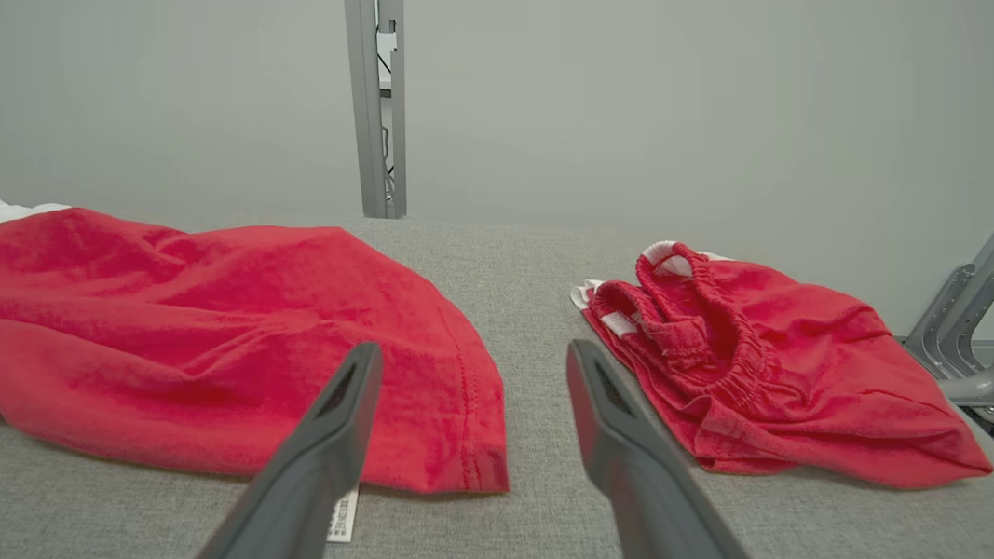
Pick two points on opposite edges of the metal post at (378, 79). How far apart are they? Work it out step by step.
True size ≈ 7.1 cm
Opposite edges: (350, 80), (403, 79)
Apparent size = √((403 − 350)² + (80 − 79)²) = 53 px
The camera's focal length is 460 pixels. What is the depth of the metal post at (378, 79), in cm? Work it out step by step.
Distance from the camera = focal length × true size / apparent size = 460 × 7.1 / 53 = 61.6 cm
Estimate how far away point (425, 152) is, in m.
0.673
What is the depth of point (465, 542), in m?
0.167
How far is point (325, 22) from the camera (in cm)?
57.7
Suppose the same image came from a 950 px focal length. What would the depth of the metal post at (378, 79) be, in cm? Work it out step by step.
Distance from the camera = focal length × true size / apparent size = 950 × 7.1 / 53 = 127.3 cm
